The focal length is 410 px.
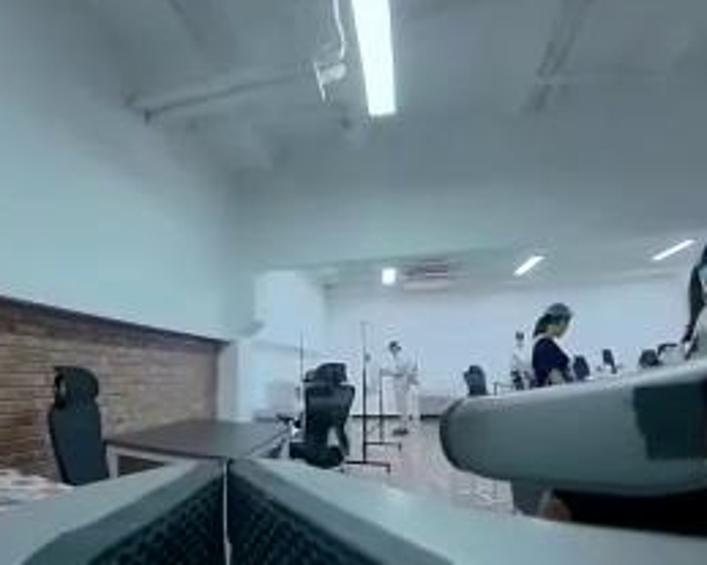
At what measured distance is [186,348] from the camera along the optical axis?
295.9cm

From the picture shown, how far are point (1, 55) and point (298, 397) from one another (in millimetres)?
3777

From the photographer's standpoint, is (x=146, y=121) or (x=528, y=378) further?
(x=528, y=378)

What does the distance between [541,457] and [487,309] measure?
6.499 meters

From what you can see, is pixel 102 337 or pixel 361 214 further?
pixel 361 214

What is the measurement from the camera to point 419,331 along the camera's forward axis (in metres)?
6.315

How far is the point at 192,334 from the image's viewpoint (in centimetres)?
279.8

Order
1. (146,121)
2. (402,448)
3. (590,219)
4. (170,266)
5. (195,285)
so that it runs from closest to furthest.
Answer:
(146,121) < (170,266) < (195,285) < (590,219) < (402,448)

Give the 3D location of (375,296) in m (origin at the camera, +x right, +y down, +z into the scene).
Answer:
(0.337, 0.207, 6.449)

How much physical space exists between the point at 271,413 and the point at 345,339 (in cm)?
260.7

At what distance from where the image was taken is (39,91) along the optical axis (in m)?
1.345

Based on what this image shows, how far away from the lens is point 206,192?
3.156m

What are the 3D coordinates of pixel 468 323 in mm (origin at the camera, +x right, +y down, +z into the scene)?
(1694, 596, 6277)

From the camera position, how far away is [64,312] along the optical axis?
165.7 cm

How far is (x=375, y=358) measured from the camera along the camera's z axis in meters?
6.294

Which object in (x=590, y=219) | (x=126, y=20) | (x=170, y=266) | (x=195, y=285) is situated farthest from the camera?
(x=590, y=219)

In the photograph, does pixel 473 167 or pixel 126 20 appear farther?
pixel 473 167

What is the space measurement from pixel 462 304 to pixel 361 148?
3301 mm

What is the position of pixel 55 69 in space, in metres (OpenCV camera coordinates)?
(-1.325, -1.029, 1.441)

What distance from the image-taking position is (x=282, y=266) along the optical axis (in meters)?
3.761

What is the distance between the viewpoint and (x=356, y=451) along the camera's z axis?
4.938 m

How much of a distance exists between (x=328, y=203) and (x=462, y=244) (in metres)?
1.235

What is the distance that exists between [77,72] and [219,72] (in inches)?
39.19
